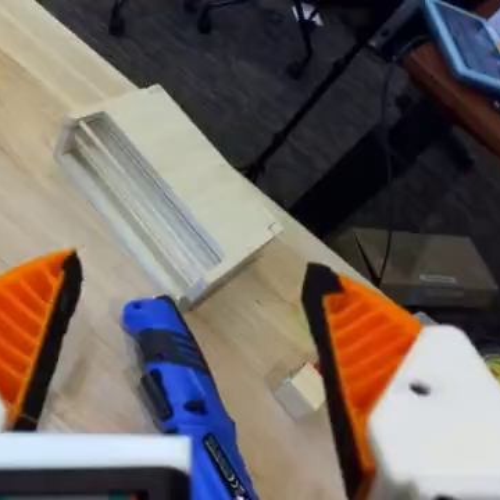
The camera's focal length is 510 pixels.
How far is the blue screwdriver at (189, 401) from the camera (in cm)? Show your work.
Real size ≈ 4.6 cm
Endpoints: (155, 417), (216, 390)
Apparent size = √((216 - 155)² + (417 - 390)²) = 67 px
Depth = focal length × real size / apparent size = 510 × 4.6 / 67 = 35.0 cm
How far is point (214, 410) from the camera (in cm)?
35.1
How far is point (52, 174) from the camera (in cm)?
44.6
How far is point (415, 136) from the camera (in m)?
1.303
